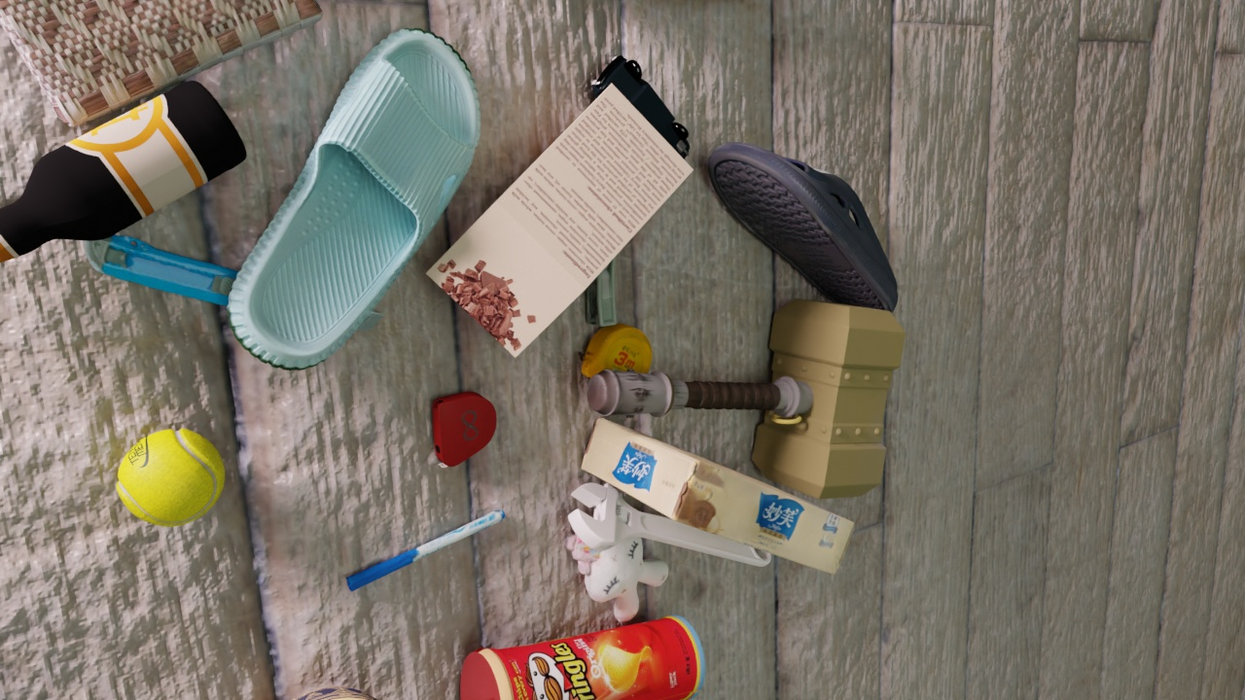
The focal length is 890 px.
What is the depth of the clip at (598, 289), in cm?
78.7
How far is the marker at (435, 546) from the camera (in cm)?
74.9
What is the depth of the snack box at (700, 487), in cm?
81.6
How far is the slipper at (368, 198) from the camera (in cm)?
64.3
